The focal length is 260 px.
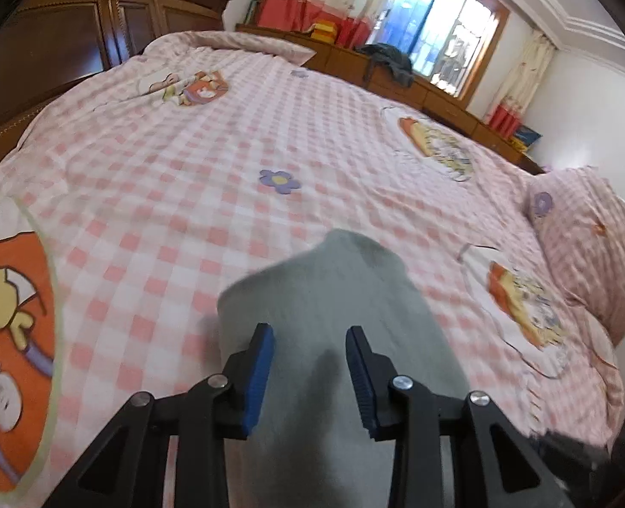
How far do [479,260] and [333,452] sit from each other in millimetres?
387

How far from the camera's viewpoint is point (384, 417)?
2.58 inches

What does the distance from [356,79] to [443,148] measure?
1.495 metres

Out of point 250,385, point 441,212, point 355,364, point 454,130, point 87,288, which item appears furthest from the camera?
point 454,130

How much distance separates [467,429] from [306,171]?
1.143 ft

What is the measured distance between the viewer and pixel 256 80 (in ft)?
1.855

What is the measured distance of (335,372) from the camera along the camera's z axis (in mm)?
126

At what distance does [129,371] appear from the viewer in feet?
0.373

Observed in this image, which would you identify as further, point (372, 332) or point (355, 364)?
point (372, 332)

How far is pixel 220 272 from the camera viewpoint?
19.0 cm

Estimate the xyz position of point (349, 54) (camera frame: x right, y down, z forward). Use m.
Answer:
(0.301, -1.579, 1.625)

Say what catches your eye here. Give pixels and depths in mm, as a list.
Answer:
- gingham bed (181,195): 236 mm

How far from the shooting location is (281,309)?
139 millimetres

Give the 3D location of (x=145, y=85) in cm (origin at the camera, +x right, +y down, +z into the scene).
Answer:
(-34.5, -35.9, 38.1)

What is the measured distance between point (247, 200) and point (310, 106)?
454 millimetres

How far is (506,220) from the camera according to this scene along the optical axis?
0.611m

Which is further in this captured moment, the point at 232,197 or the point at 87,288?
the point at 232,197

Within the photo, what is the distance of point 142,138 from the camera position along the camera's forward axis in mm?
284
